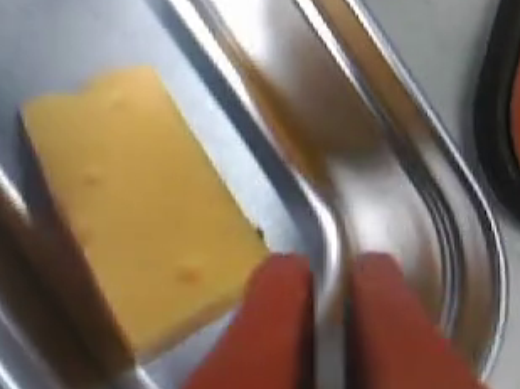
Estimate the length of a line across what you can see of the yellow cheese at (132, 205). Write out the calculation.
True span ~ 3.2 cm
Opposite edges: (73, 237), (210, 165)
Apparent span = sqrt((210 - 73)**2 + (237 - 165)**2) = 155 px
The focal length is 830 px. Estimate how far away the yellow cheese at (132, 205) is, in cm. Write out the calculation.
Distance = focal length * true span / apparent span = 830 * 3.2 / 155 = 17.1 cm
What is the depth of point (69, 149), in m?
0.19
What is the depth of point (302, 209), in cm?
21.9
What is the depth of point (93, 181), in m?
0.18
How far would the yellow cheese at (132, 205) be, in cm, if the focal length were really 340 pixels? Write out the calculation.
Distance = focal length * true span / apparent span = 340 * 3.2 / 155 = 7.0 cm
